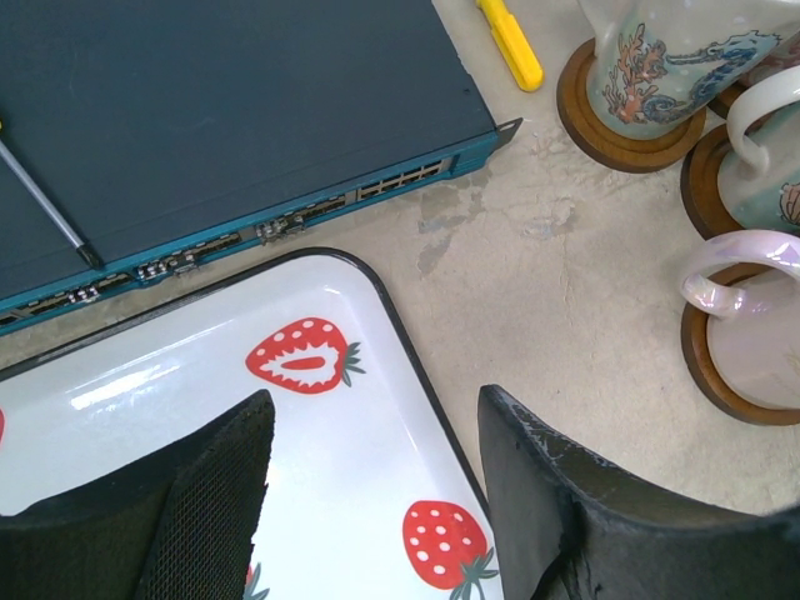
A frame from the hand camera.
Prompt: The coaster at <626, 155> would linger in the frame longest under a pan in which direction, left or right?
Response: right

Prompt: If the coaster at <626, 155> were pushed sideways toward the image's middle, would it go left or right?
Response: left

